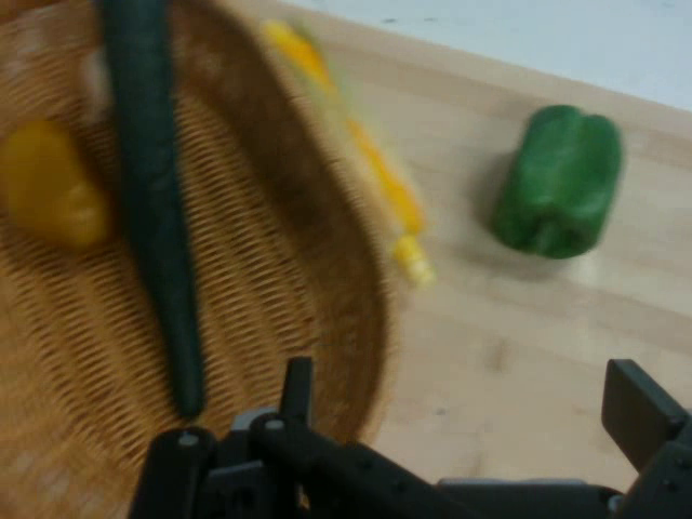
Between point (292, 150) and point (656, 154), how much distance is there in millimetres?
246

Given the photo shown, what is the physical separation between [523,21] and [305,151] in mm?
210

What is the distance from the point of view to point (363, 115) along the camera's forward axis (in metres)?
0.415

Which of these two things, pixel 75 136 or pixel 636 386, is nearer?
pixel 636 386

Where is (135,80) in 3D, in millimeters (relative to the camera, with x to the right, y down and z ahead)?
(-114, -97, 357)

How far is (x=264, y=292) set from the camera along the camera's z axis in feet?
1.360

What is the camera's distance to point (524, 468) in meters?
0.390

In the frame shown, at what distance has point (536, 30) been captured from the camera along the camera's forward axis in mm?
479

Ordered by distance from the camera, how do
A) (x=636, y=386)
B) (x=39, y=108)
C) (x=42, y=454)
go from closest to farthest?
(x=636, y=386) → (x=42, y=454) → (x=39, y=108)

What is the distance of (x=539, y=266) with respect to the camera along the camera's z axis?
1.390 ft

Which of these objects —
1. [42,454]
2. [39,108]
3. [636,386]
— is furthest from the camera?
[39,108]

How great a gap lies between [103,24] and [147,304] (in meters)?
0.165

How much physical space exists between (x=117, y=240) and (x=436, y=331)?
0.694ft

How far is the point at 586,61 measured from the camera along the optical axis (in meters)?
0.471

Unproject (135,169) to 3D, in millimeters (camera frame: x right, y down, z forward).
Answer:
(-117, -50, 365)

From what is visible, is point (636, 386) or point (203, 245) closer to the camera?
point (636, 386)

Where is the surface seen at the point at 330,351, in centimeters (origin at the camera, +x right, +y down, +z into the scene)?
(-1.0, 5.7, 39.7)

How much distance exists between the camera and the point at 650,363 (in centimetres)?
40.3

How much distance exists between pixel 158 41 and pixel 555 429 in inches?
12.59

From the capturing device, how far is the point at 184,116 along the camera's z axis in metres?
0.442

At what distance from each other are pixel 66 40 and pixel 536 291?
34.4 centimetres

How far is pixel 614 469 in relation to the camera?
387 mm
